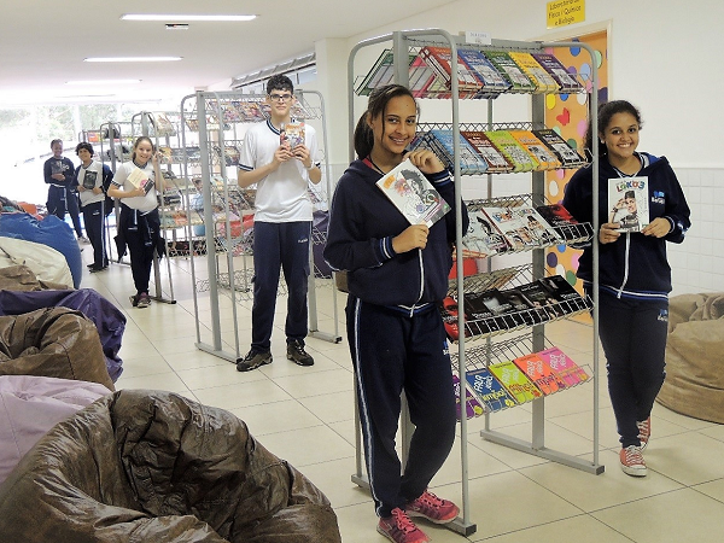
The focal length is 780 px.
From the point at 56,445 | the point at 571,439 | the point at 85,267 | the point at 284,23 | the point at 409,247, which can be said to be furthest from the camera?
the point at 85,267

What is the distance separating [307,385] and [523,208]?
2070 mm

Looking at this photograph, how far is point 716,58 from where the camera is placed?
15.1ft

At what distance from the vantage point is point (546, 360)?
3295mm

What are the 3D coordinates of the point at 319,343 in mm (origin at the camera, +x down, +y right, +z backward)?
(532, -318, -5788)

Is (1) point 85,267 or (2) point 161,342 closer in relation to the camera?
(2) point 161,342

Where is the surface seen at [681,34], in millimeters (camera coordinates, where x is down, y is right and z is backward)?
(-1462, 1967, -4826)

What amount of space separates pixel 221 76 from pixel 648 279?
37.6 ft

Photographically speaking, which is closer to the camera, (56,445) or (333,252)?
(56,445)

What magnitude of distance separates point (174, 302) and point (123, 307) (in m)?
0.47

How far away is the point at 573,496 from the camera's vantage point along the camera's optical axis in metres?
3.12

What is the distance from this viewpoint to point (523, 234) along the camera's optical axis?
2.99m

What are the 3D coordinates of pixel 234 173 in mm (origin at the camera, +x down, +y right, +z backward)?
(-1250, -1618, -9922)

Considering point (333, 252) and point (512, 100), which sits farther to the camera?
point (512, 100)

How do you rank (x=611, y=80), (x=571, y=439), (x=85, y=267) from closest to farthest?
(x=571, y=439)
(x=611, y=80)
(x=85, y=267)

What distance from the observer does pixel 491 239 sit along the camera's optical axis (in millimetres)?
2899

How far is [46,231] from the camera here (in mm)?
6831

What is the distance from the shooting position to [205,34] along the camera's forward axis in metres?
8.62

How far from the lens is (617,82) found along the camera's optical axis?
540 cm

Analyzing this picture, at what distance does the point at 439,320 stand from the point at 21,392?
1.42 metres

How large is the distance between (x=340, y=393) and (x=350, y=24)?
201 inches

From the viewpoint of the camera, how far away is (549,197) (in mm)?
6507

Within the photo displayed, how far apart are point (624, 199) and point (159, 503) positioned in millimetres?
2114
